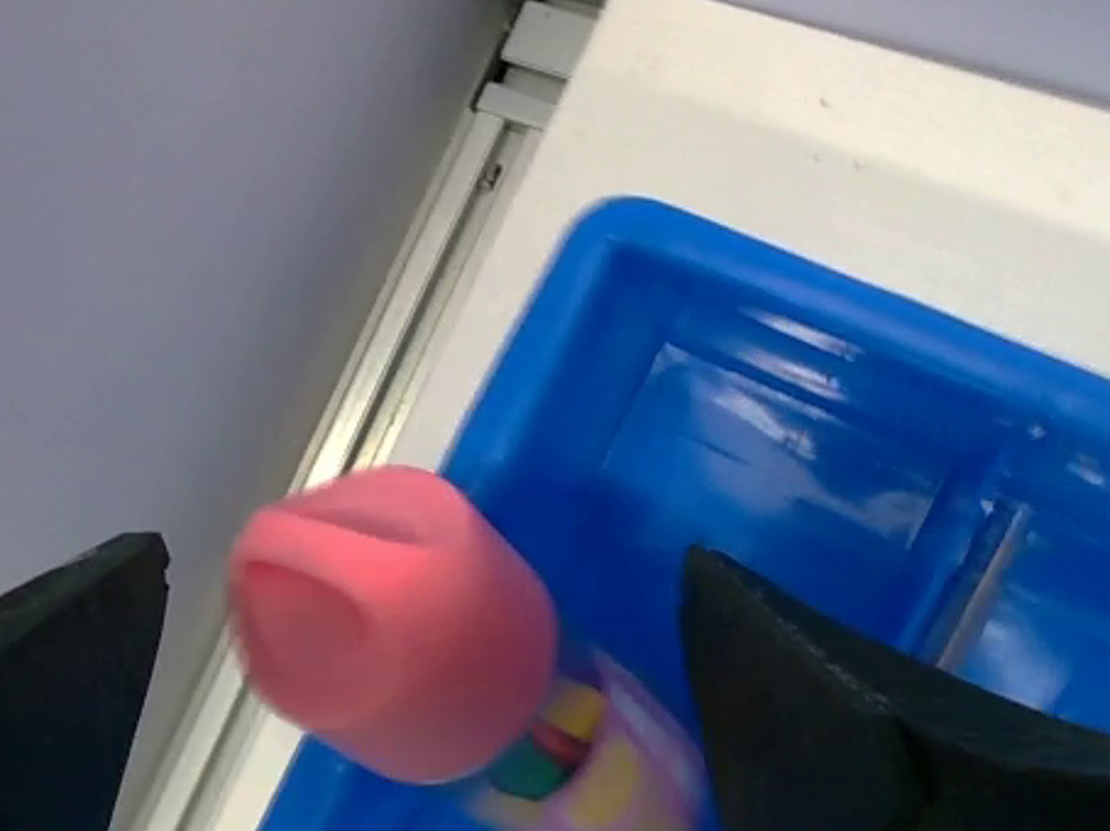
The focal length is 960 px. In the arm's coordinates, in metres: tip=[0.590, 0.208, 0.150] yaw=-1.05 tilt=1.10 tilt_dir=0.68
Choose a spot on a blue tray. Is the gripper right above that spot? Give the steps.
Blue tray: pixel (1010, 516)
Where the gripper would land: (564, 602)
Gap right in the picture ≈ 0.107 m
Gap up in the picture ≈ 0.018 m
Picture right, in the arm's axes = (cos(yaw), sin(yaw)) = (cos(-1.05), sin(-1.05)) = (0.498, -0.867)
Picture up, in the arm's axes = (-sin(yaw), cos(yaw)) = (0.867, 0.498)
Move = gap right · picture right + gap up · picture up = 0.107 · (0.498, -0.867) + 0.018 · (0.867, 0.498) = (0.069, -0.084) m
Target = tip + move = (0.590, 0.208) + (0.069, -0.084) = (0.659, 0.124) m
Distance to move = √(0.069² + (-0.084)²) = 0.109 m
Lined up (within 0.02 m)? 0.109 ≥ 0.02, so no
